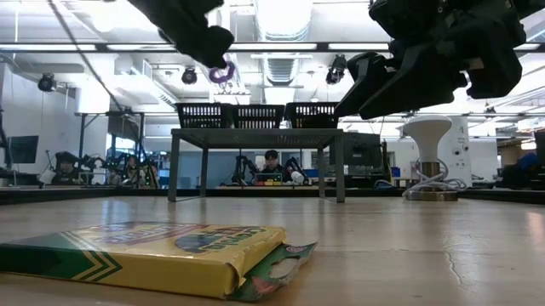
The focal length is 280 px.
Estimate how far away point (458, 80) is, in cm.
24.3
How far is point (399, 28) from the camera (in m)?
0.289
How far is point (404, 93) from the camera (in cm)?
25.5
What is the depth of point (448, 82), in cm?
23.9
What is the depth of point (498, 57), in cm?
20.5
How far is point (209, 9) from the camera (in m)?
0.439
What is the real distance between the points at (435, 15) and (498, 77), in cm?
9.1
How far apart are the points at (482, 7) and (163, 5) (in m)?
0.388
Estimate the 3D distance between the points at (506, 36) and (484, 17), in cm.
2.2
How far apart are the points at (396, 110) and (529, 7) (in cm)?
20.7
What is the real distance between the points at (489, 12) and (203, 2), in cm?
36.7
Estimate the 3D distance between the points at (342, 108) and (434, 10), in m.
0.121
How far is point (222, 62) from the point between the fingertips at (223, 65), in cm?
1.7
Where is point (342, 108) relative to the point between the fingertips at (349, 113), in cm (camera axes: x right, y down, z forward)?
-0.1, -0.9, 2.1
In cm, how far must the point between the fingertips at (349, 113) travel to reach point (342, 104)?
2.4
